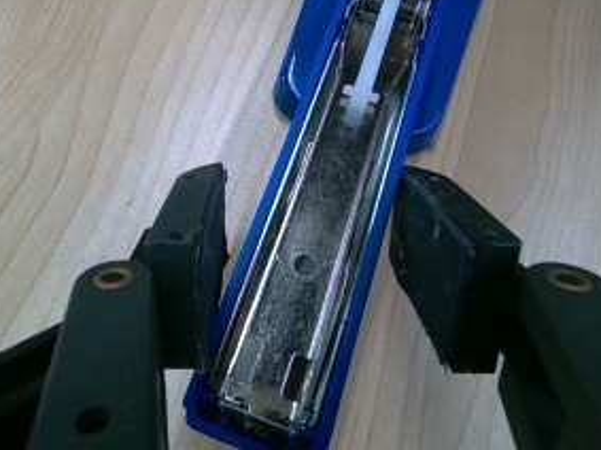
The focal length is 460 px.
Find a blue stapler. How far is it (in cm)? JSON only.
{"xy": [368, 73], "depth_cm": 10.1}
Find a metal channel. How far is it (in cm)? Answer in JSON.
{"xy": [287, 325], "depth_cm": 7.8}
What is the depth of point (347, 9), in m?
0.116
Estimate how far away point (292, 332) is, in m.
0.078
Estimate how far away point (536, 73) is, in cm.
14.6
